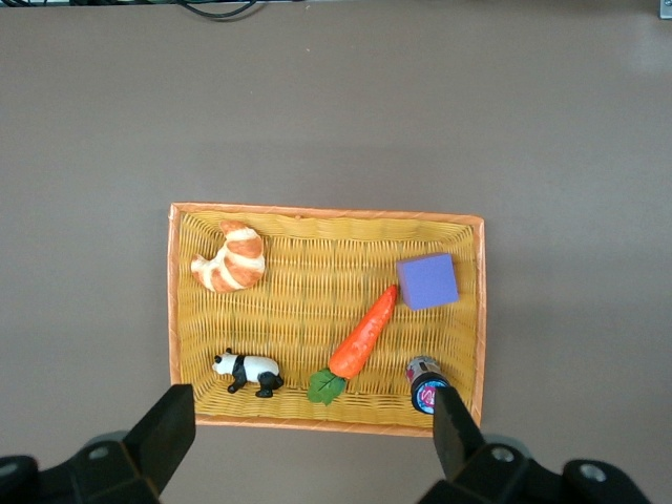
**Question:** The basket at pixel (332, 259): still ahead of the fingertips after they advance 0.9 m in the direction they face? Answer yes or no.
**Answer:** No.

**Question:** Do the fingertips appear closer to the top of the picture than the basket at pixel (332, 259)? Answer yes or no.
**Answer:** No.

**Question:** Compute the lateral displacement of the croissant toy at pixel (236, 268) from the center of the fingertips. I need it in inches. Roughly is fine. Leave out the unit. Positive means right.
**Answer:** -5

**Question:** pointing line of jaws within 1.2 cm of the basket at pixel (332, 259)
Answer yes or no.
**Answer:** No.

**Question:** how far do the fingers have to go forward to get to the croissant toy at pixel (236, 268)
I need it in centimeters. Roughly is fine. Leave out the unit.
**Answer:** 36

